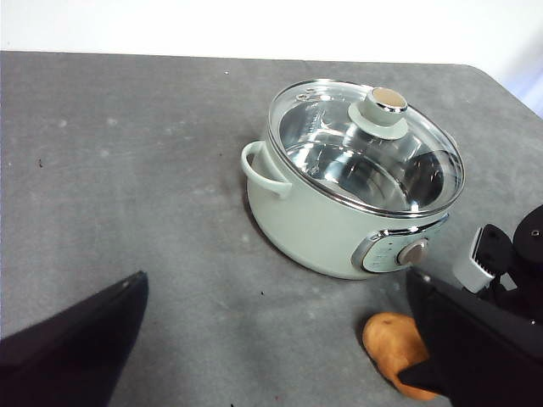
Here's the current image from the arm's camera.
- sideways alignment to the pot @ <322, 224> (inches): right by 1.8
- the pot @ <322, 224> distance along gripper axis (inches): 9.8
